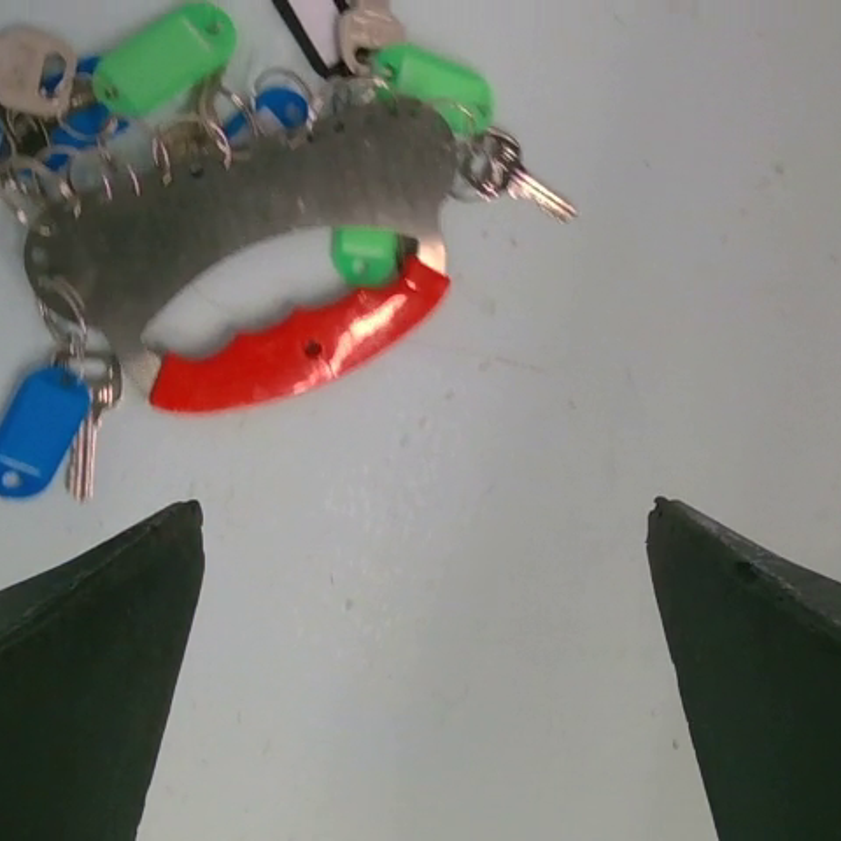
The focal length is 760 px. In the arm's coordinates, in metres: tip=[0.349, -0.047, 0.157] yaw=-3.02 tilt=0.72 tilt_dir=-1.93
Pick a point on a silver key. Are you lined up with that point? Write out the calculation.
Silver key: at (11, 53)
Where the gripper would land if it went straight down: (285, 387)
Offset right in the image: about -0.077 m
Offset up in the image: about 0.107 m
Image right, in the arm's axes = (cos(yaw), sin(yaw)) = (cos(-3.02), sin(-3.02)) = (-0.993, -0.121)
Image up, in the arm's axes = (-sin(yaw), cos(yaw)) = (0.121, -0.993)
Move = offset right * image right + offset up * image up = -0.077 * (-0.993, -0.121) + 0.107 * (0.121, -0.993) = (0.089, -0.097) m
New position = tip + move = (0.349, -0.047) + (0.089, -0.097) = (0.438, -0.144) m
Length of the move = sqrt(0.089^2 + (-0.097)^2) = 0.132 m
Lined up (within 0.02 m)? 0.132 >= 0.02, so no
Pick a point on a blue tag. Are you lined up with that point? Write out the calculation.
Blue tag: at (37, 428)
Where the gripper would land if it went straight down: (285, 387)
Offset right in the image: about -0.083 m
Offset up in the image: about -0.008 m
Image right, in the arm's axes = (cos(yaw), sin(yaw)) = (cos(-3.02), sin(-3.02)) = (-0.993, -0.121)
Image up, in the arm's axes = (-sin(yaw), cos(yaw)) = (0.121, -0.993)
Move = offset right * image right + offset up * image up = -0.083 * (-0.993, -0.121) + (-0.008) * (0.121, -0.993) = (0.081, 0.018) m
New position = tip + move = (0.349, -0.047) + (0.081, 0.018) = (0.430, -0.029) m
Length of the move = sqrt(0.081^2 + 0.018^2) = 0.083 m
Lined up (within 0.02 m)? 0.083 >= 0.02, so no
